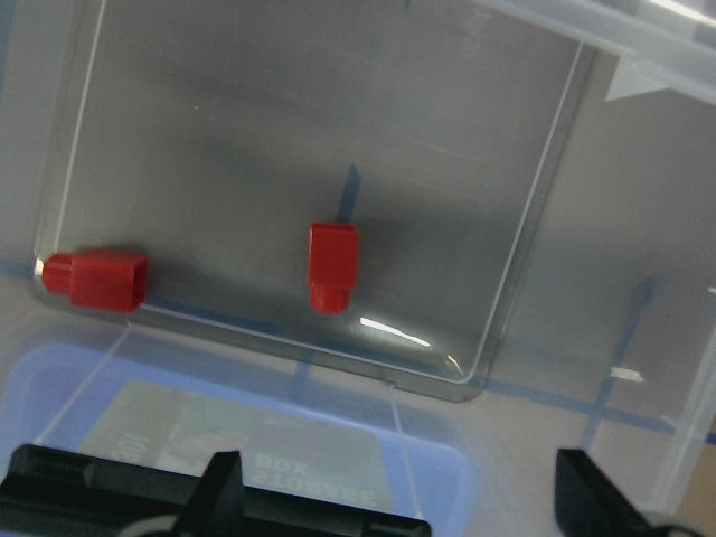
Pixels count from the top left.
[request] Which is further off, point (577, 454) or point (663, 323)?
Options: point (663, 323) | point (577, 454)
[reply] point (663, 323)
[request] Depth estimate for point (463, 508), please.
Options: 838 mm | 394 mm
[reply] 394 mm
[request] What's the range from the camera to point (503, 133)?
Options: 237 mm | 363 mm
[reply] 363 mm
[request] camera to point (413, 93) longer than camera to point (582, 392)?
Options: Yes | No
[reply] No
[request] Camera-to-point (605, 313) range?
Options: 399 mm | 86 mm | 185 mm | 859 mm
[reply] 399 mm
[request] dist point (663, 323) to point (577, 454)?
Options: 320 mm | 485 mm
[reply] 320 mm
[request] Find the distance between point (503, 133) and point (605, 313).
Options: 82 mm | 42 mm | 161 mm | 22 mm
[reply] 161 mm
